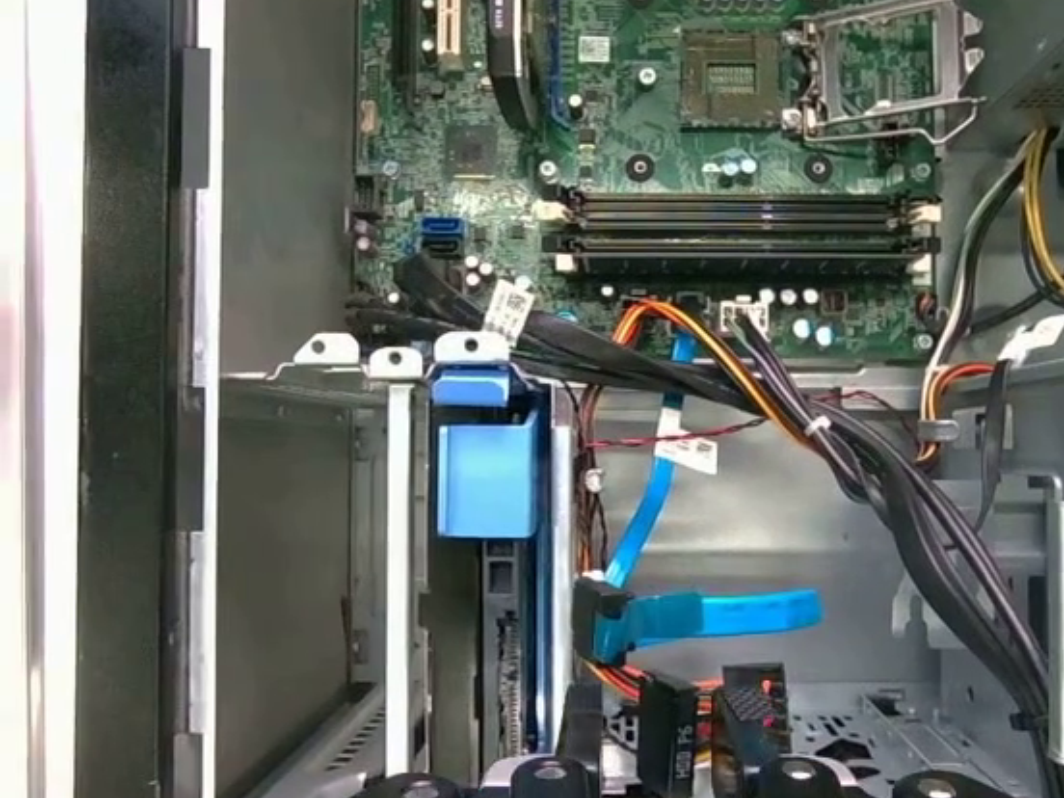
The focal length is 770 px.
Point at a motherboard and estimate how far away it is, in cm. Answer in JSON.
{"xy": [588, 130], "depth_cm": 32.3}
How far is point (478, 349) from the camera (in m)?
0.180
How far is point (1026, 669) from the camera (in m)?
0.206
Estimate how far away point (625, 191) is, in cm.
32.4
